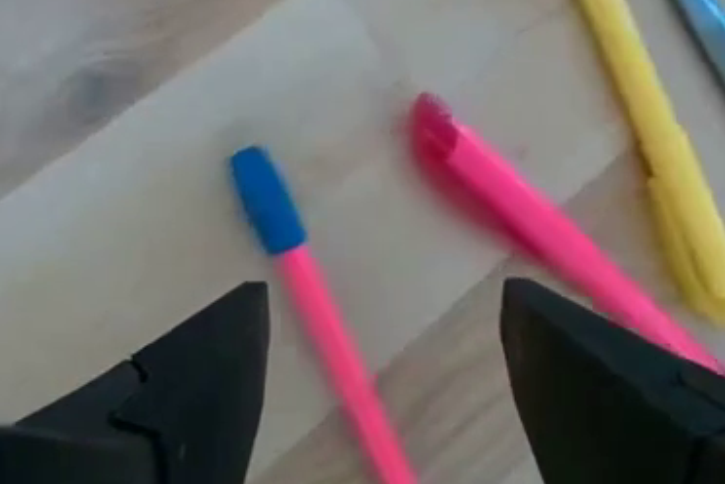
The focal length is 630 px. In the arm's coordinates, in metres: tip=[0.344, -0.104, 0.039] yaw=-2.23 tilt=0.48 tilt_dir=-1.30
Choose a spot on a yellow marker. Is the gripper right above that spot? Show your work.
Yellow marker: pixel (640, 100)
Where the gripper would land: (320, 287)
Gap right in the picture ≈ 0.090 m
Gap up in the picture ≈ 0.049 m
Picture right, in the arm's axes = (cos(yaw), sin(yaw)) = (cos(-2.23), sin(-2.23)) = (-0.612, -0.790)
Picture up, in the arm's axes = (-sin(yaw), cos(yaw)) = (0.790, -0.612)
Move = gap right × picture right + gap up × picture up = 0.090 × (-0.612, -0.790) + 0.049 × (0.790, -0.612) = (-0.016, -0.101) m
Target = tip + move = (0.344, -0.104) + (-0.016, -0.101) = (0.328, -0.205) m
Length of the move = √((-0.016)² + (-0.101)²) = 0.102 m
Lined up (within 0.02 m)? 0.102 ≥ 0.02, so no
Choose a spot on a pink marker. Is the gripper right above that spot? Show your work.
Pink marker: pixel (542, 237)
Where the gripper would land: (320, 287)
Gap right in the picture ≈ 0.058 m
Gap up in the picture ≈ 0.012 m
Picture right, in the arm's axes = (cos(yaw), sin(yaw)) = (cos(-2.23), sin(-2.23)) = (-0.612, -0.790)
Picture up, in the arm's axes = (-sin(yaw), cos(yaw)) = (0.790, -0.612)
Move = gap right × picture right + gap up × picture up = 0.058 × (-0.612, -0.790) + 0.012 × (0.790, -0.612) = (-0.026, -0.053) m
Target = tip + move = (0.344, -0.104) + (-0.026, -0.053) = (0.318, -0.157) m
Length of the move = √((-0.026)² + (-0.053)²) = 0.059 m
Lined up (within 0.02 m)? 0.059 ≥ 0.02, so no
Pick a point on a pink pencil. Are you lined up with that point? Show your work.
Pink pencil: pixel (291, 242)
Where the gripper would land: (320, 287)
Gap right in the picture ≈ -0.007 m
Gap up in the picture ≈ 0.011 m
Picture right, in the arm's axes = (cos(yaw), sin(yaw)) = (cos(-2.23), sin(-2.23)) = (-0.612, -0.790)
Picture up, in the arm's axes = (-sin(yaw), cos(yaw)) = (0.790, -0.612)
Move = gap right × picture right + gap up × picture up = -0.007 × (-0.612, -0.790) + 0.011 × (0.790, -0.612) = (0.013, -0.001) m
Target = tip + move = (0.344, -0.104) + (0.013, -0.001) = (0.357, -0.105) m
Length of the move = √(0.013² + (-0.001)²) = 0.013 m
Lined up (within 0.02 m)? 0.013 < 0.02, so yes
